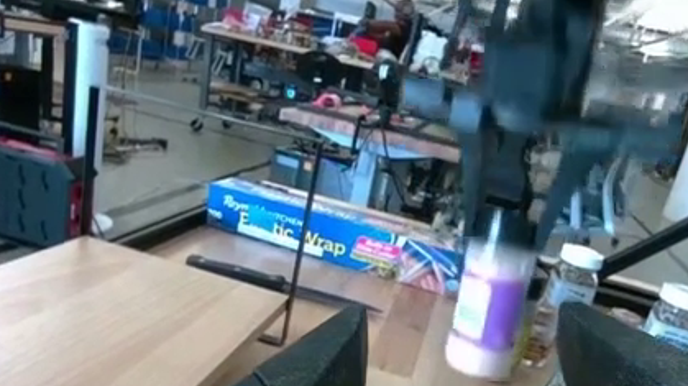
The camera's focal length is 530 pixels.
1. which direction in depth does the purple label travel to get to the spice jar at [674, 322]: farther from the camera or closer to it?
farther
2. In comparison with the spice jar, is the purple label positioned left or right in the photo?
left
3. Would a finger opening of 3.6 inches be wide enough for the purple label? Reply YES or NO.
YES
